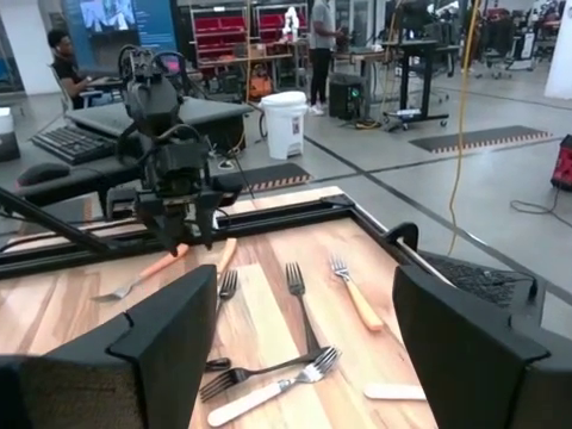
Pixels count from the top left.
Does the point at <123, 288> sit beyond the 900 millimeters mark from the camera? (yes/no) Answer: No
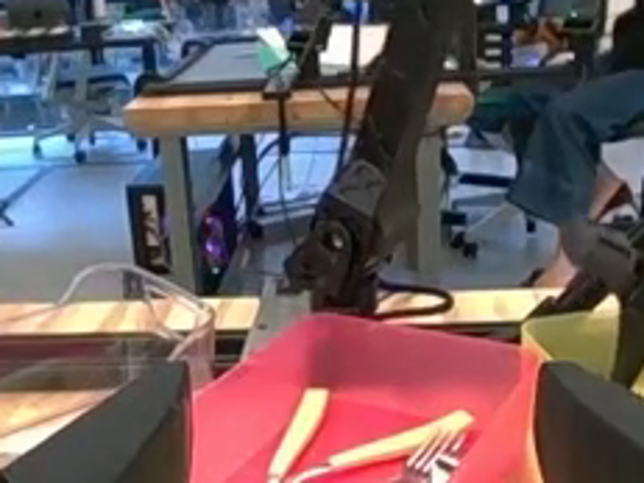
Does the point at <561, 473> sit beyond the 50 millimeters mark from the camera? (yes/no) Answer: Yes
